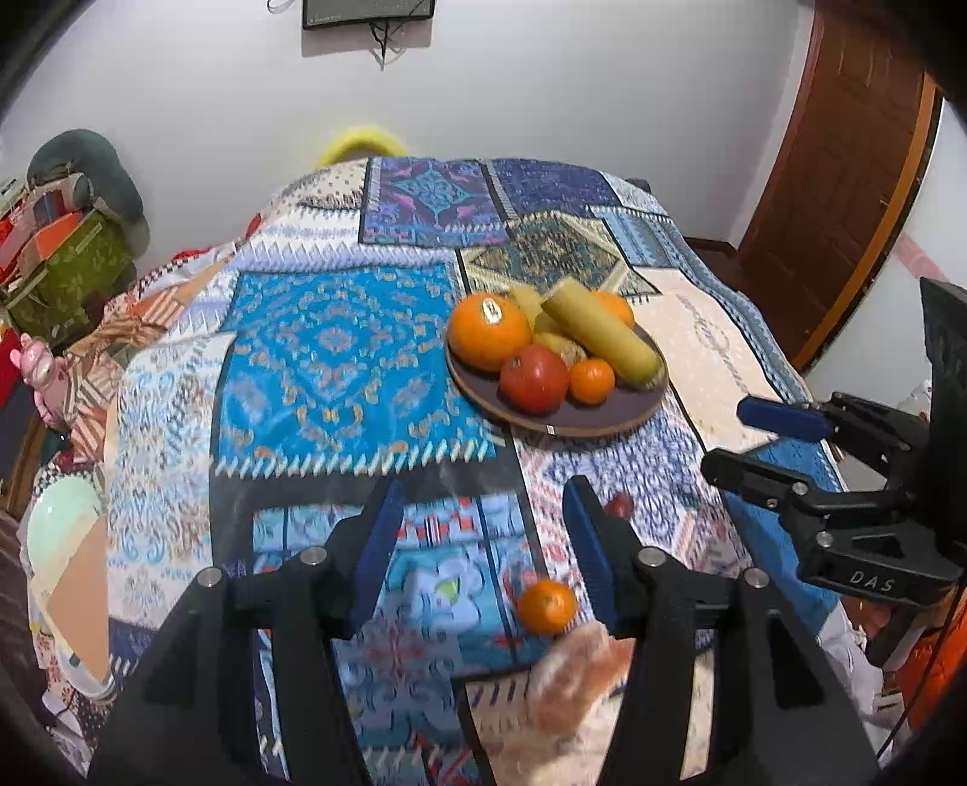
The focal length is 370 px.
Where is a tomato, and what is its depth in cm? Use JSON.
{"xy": [533, 378], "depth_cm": 24.6}
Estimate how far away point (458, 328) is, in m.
0.273
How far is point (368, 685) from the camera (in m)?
0.147
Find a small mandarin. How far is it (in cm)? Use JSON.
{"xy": [590, 380], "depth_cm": 26.6}
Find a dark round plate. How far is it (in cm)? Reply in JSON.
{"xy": [580, 418], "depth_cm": 27.3}
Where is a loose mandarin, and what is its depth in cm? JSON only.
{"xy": [547, 606], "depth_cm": 17.5}
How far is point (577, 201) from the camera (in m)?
0.521
